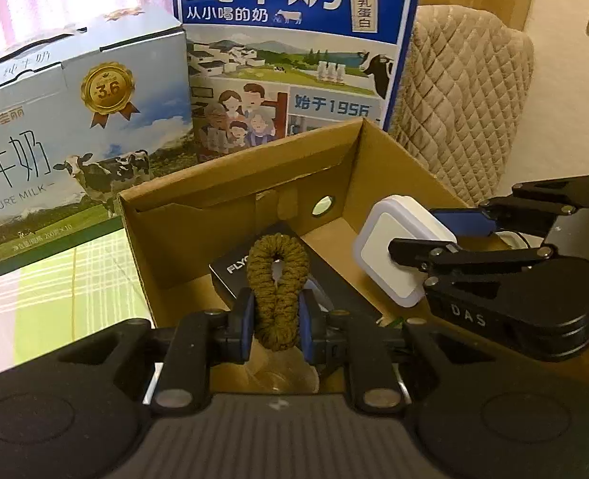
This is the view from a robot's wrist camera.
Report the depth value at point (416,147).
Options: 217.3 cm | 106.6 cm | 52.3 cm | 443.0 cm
52.3 cm
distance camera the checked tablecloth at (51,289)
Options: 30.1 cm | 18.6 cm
30.1 cm
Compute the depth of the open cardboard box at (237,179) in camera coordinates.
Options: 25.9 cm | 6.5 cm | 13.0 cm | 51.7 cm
25.9 cm
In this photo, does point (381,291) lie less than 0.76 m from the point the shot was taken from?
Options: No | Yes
Yes
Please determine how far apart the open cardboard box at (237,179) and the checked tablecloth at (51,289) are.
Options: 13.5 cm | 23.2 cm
23.2 cm
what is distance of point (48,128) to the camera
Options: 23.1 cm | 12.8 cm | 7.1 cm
23.1 cm
